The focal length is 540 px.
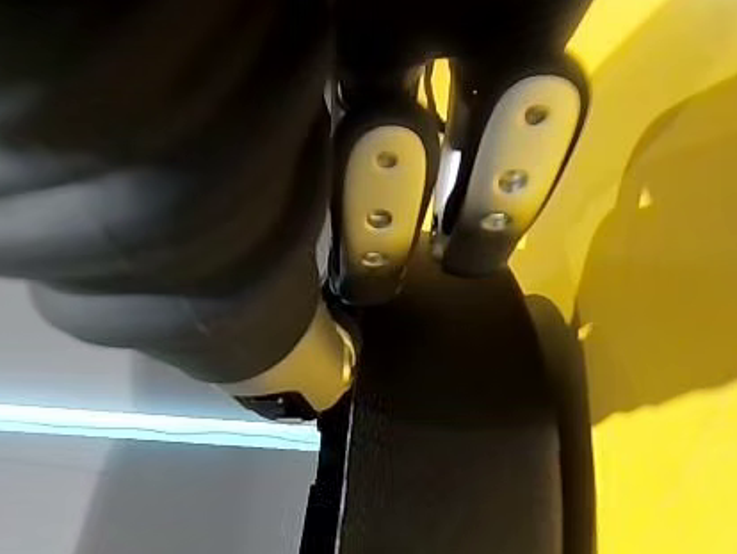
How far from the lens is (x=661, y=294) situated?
0.139 meters

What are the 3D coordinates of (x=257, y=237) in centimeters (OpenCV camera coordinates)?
(-1.4, -0.5, 6.6)

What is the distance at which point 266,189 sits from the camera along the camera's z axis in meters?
0.063

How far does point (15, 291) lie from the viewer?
0.717 metres

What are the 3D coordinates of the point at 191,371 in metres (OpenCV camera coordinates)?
(-0.029, 0.016, 0.086)

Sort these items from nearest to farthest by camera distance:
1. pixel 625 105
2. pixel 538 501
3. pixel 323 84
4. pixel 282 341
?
pixel 323 84 → pixel 282 341 → pixel 538 501 → pixel 625 105

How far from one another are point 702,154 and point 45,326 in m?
0.795

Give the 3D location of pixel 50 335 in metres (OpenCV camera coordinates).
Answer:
(-0.449, 0.082, 0.718)

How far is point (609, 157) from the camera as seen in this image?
16.8 centimetres

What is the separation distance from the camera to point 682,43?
15.9 cm

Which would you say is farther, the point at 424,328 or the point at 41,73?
the point at 424,328

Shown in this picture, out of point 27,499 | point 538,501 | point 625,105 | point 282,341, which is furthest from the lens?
point 27,499

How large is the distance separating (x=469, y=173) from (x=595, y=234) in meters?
0.074

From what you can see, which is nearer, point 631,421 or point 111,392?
point 631,421

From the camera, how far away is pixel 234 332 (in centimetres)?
7.5

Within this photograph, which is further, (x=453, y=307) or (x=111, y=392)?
(x=111, y=392)

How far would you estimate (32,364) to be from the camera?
70.5 centimetres

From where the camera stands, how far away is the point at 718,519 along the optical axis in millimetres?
112

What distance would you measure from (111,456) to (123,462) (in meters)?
0.019

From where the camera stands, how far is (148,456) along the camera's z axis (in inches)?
26.81

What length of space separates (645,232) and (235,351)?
0.385 ft

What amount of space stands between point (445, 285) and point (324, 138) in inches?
3.12

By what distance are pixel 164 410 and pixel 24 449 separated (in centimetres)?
19.2
